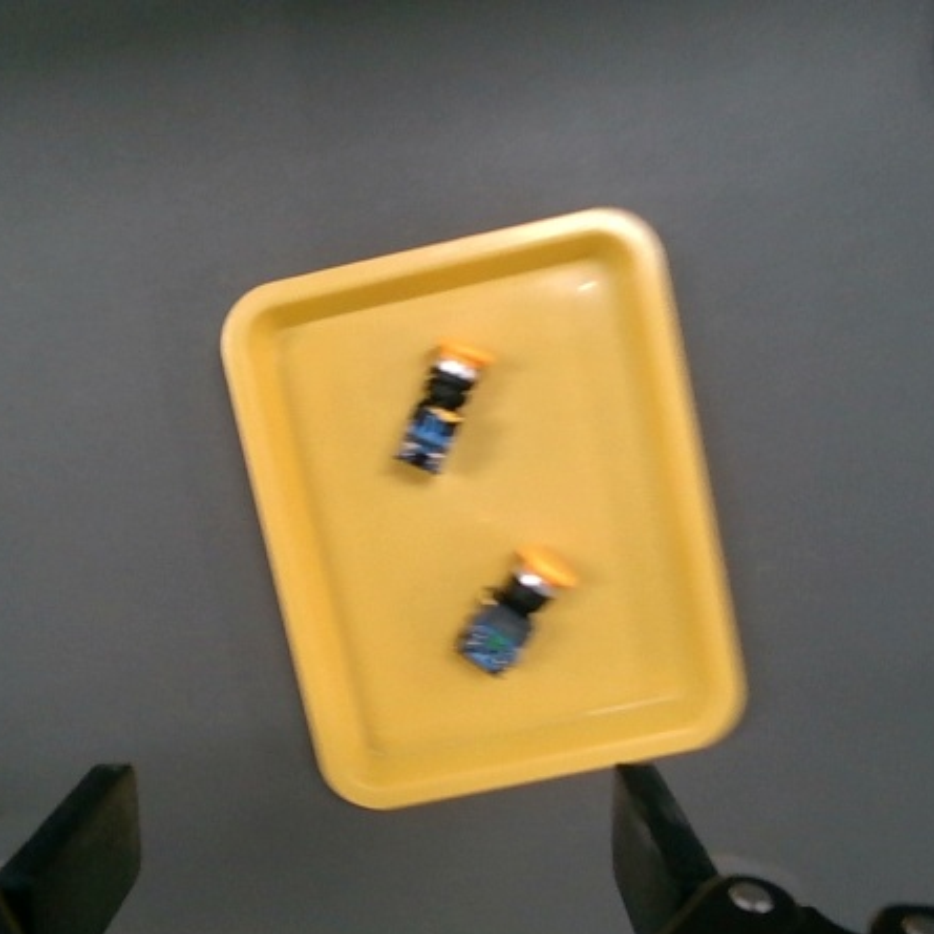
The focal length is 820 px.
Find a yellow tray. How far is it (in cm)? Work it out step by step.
Pixel: (571, 460)
Opposite edges: (430, 245), (546, 776)
Size in the image = √((546 - 430)² + (776 - 245)²) = 544 px
Real size ≈ 33.2 cm
Distance from the camera = focal length × real size / size in the image = 820 × 33.2 / 544 = 50.0 cm
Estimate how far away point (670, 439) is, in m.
0.491
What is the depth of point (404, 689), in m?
0.535
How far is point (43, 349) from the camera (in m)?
0.523
